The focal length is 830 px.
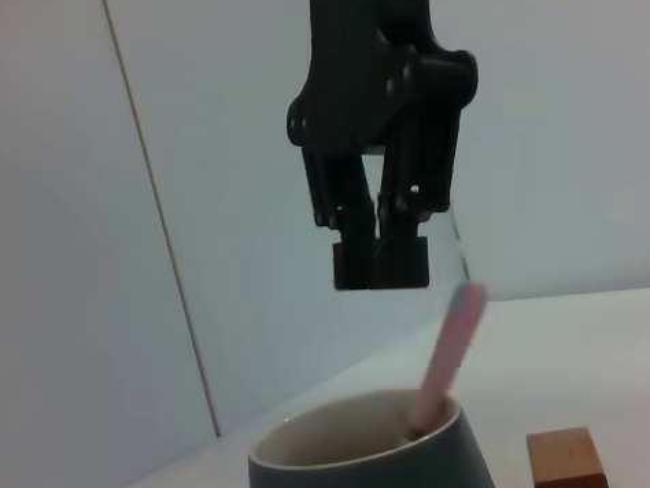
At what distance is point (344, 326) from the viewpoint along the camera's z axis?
716 mm

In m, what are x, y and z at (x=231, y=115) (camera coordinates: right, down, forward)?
(-0.073, -0.100, 0.646)

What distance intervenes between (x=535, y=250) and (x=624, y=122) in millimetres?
144

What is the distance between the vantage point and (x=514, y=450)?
0.455 meters

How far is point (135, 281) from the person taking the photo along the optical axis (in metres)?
0.562

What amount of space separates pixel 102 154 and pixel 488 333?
36.0cm

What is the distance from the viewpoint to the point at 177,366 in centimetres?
58.0

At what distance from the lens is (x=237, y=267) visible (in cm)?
63.3

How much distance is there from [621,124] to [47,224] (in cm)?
48.6

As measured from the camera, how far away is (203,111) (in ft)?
2.053

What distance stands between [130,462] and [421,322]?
0.343 m

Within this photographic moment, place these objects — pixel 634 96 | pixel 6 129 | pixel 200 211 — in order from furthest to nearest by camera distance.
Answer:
1. pixel 634 96
2. pixel 200 211
3. pixel 6 129

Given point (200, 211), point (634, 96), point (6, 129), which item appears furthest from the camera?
point (634, 96)

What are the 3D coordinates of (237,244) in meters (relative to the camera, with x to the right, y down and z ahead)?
(-0.067, 0.001, 0.635)

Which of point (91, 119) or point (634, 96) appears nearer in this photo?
point (91, 119)

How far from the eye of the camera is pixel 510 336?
694 millimetres

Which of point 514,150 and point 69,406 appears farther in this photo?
point 514,150

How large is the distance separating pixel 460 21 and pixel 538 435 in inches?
20.28

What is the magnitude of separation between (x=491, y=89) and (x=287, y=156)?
0.230m

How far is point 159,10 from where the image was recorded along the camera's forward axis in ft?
1.983

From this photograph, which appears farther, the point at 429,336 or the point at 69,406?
the point at 429,336

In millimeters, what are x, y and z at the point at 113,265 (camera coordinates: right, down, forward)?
(-141, 14, 550)

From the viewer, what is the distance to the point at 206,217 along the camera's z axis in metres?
0.615
